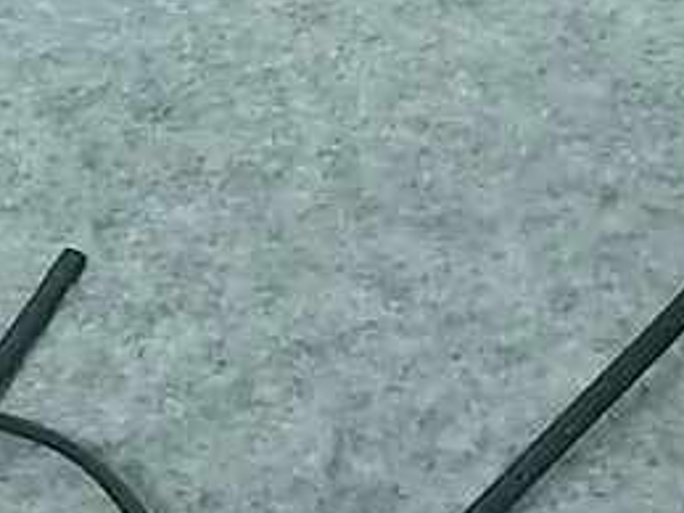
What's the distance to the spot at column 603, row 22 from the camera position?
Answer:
11.7 in or so.
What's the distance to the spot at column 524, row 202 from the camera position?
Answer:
10.3 in or so.
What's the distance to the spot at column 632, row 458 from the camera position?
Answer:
8.6 in or so.
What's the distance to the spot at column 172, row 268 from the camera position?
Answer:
10.4 in or so.
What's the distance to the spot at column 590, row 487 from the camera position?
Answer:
8.5 in or so.
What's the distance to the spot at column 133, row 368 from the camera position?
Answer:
9.7 in or so.
